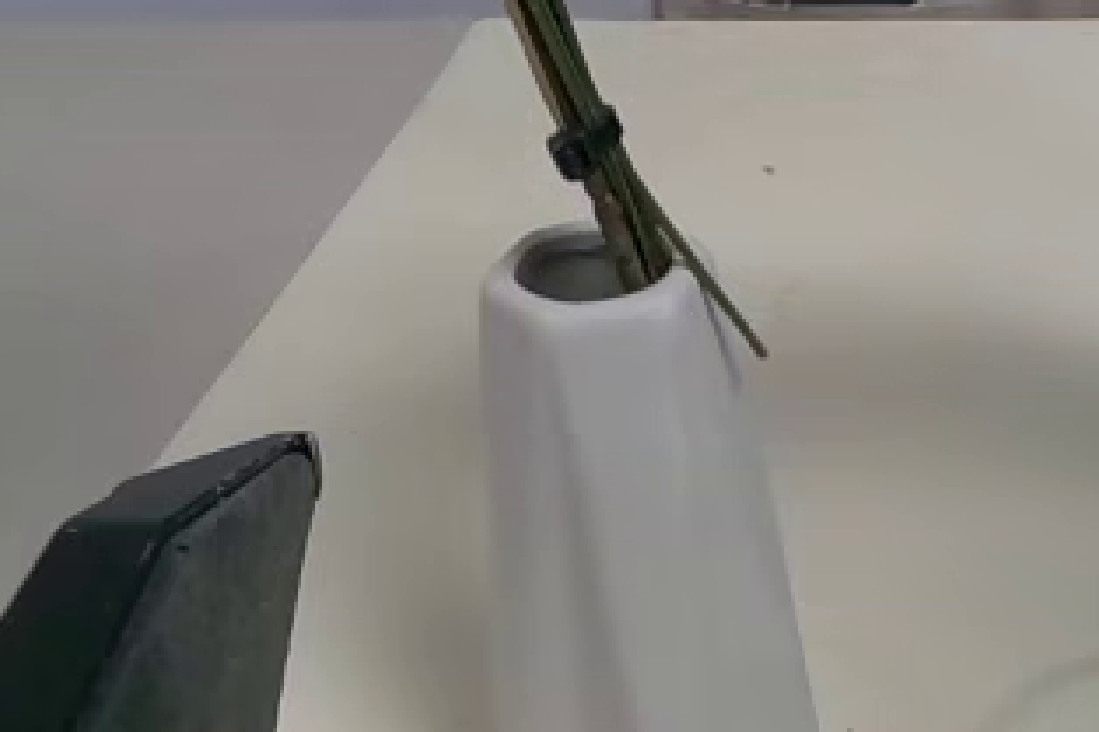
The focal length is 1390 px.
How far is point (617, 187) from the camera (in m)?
0.237
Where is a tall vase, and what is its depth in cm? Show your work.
Location: (656, 712)
Edge pixels: (494, 577), (780, 552)
Size in the image = sqrt((780 - 494)**2 + (577 - 552)**2) = 287 px
Real size ~ 6.0 cm
Distance from the camera = focal length * real size / size in the image = 1390 * 6.0 / 287 = 29.1 cm
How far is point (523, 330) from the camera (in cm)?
24.3
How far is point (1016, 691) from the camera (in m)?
0.349
